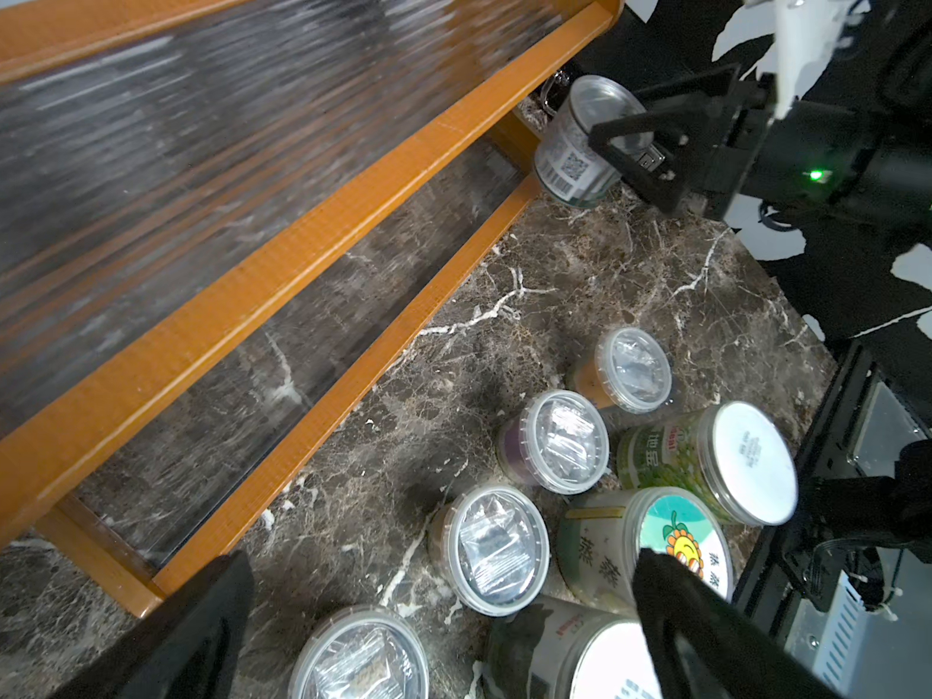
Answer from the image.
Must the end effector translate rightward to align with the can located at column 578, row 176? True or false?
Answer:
True
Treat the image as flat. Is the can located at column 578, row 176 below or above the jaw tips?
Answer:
Above
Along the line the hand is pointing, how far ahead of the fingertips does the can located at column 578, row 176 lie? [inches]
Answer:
10.8
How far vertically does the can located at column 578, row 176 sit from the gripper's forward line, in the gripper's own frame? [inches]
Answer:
2.3 up
